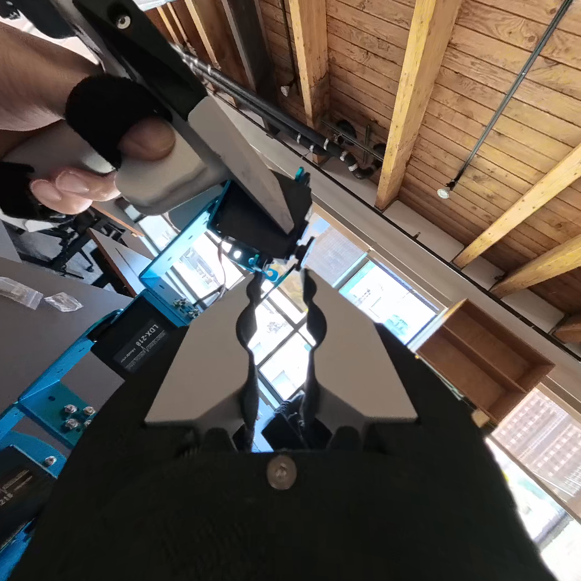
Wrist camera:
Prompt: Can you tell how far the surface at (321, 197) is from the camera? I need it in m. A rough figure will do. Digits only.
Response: 3.87

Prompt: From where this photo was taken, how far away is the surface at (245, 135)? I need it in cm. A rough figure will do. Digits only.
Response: 446

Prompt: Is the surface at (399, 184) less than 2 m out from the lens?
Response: No

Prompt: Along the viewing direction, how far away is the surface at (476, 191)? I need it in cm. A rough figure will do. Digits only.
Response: 259

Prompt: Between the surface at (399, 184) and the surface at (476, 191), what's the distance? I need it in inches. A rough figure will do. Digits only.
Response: 38

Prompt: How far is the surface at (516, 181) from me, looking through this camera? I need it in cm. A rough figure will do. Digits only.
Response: 223

